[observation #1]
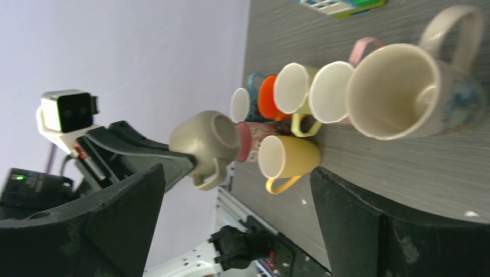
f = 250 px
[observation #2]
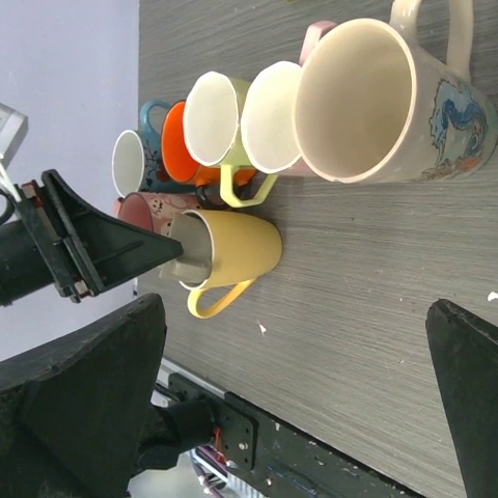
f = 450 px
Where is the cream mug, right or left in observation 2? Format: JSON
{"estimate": "right"}
